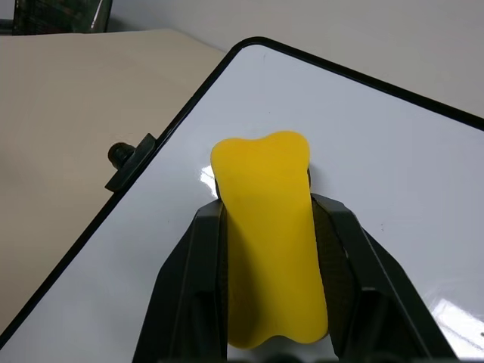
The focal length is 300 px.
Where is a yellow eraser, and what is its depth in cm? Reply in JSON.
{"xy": [276, 294], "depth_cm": 8.8}
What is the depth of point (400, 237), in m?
0.102
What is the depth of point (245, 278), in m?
0.090
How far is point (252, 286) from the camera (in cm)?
8.9
